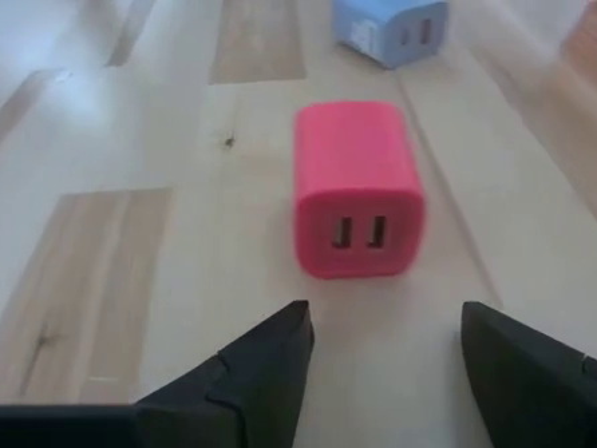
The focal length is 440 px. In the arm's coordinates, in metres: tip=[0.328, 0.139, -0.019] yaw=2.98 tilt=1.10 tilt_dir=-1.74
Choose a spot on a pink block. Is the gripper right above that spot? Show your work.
Pink block: pixel (359, 191)
Spot straight below the gripper: (384, 330)
Offset right in the picture: about -0.007 m
Offset up in the picture: about 0.020 m
Picture right, in the arm's axes = (cos(yaw), sin(yaw)) = (cos(2.98), sin(2.98)) = (-0.987, 0.161)
Picture up, in the arm's axes = (-sin(yaw), cos(yaw)) = (-0.161, -0.987)
Move = offset right * picture right + offset up * picture up = -0.007 * (-0.987, 0.161) + 0.020 * (-0.161, -0.987) = (0.004, -0.021) m
New position = tip + move = (0.328, 0.139) + (0.004, -0.021) = (0.332, 0.118) m
Distance to move = sqrt(0.004^2 + (-0.021)^2) = 0.021 m
Lined up (within 0.02 m)? 0.021 >= 0.02, so no
